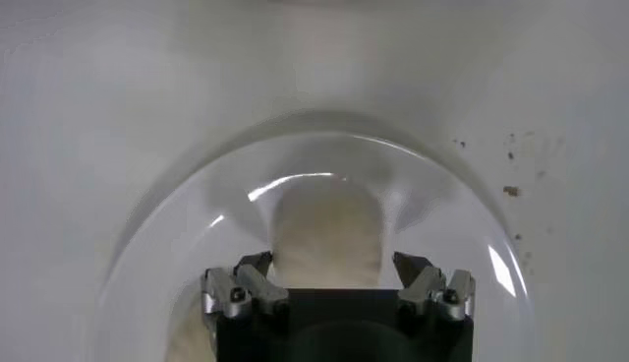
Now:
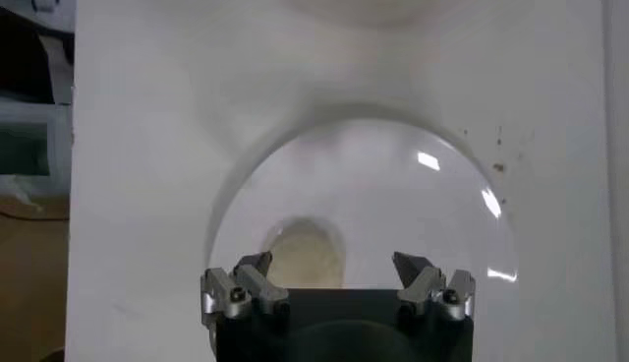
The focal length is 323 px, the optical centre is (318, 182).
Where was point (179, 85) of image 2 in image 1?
[71, 94]
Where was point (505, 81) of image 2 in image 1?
[518, 74]
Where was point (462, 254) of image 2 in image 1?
hidden
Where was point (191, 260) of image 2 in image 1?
[87, 327]
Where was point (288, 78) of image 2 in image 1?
[218, 80]
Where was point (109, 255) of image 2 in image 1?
out of view
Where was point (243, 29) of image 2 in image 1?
[157, 17]
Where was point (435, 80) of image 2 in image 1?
[421, 76]
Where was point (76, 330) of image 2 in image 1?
out of view
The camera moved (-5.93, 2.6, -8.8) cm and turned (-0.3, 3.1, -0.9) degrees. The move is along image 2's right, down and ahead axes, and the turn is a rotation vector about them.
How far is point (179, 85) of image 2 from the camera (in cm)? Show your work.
In image 1: (71, 94)
Lens distortion: small
Corrected for the turn = (71, 94) rotated by (0.3, -3.1, 0.9) degrees = (43, 84)
Parallax in x = 43 - 179 = -136 px
Pixels from centre = 43 - 318 = -275 px
Depth = (focal length × move right - pixels from centre × move ahead) / parallax = (323 × (-5.93) - (-275) × (-8.8)) / (-136) = (-1915.39 - 2420) / (-136) = -4335.39 / (-136) = 31.9 cm
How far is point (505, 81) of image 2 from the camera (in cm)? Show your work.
In image 1: (518, 74)
Lens distortion: small
Corrected for the turn = (518, 74) rotated by (0.3, -3.1, 0.9) degrees = (497, 78)
Parallax in x = 497 - 505 = -8 px, too small to triangulate
Depth ≈ 37.5 cm
